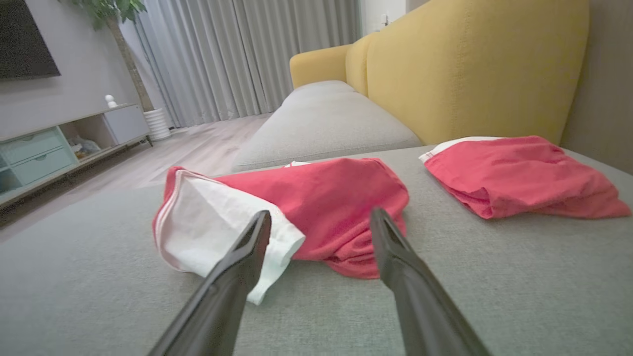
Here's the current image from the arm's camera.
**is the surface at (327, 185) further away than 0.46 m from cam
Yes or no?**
no

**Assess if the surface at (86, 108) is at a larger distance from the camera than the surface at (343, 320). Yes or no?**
yes

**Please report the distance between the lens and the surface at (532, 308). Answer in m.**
That's 0.17 m.

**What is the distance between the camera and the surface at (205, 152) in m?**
Around 2.22 m.

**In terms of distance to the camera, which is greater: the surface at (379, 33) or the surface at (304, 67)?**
The farther one is the surface at (304, 67).

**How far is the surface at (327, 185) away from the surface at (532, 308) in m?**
About 0.18 m, straight-line.

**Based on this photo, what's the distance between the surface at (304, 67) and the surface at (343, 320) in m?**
Around 2.93 m, point to point.

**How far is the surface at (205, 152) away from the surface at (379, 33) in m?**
It comes to 1.71 m.

